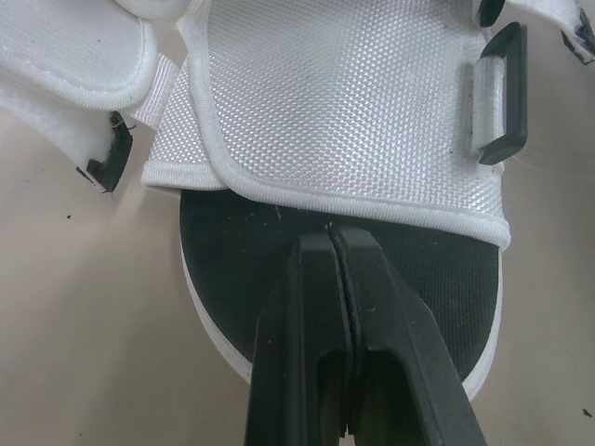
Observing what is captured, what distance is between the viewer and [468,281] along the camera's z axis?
0.092 metres

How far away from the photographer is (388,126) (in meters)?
0.102

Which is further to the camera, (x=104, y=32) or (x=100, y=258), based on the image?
(x=100, y=258)

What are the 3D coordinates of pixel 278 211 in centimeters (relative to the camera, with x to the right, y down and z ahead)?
(-0.6, -0.3, 10.4)

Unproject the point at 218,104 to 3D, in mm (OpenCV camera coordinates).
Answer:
(-25, -37, 114)

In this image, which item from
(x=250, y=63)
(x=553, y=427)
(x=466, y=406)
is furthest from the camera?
(x=250, y=63)

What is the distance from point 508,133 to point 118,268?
0.133 m

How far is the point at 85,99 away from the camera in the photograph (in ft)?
0.326

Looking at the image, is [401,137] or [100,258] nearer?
[401,137]

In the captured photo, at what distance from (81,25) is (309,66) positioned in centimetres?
6.3

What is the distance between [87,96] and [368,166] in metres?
0.079

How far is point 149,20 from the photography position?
0.398ft

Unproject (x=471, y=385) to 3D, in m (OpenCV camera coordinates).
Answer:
(0.040, 0.038, 0.084)

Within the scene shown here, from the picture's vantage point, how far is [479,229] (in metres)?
0.093

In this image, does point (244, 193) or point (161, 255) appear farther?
point (161, 255)

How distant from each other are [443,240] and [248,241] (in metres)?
0.053

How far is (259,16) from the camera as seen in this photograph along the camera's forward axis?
0.390ft

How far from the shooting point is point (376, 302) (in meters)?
0.061

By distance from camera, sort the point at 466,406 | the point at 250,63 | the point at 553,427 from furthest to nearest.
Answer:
the point at 250,63 → the point at 553,427 → the point at 466,406

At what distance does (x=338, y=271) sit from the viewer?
66 mm

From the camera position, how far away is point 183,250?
107mm

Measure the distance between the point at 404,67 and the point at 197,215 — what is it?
0.076 meters

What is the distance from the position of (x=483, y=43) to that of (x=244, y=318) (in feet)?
0.343
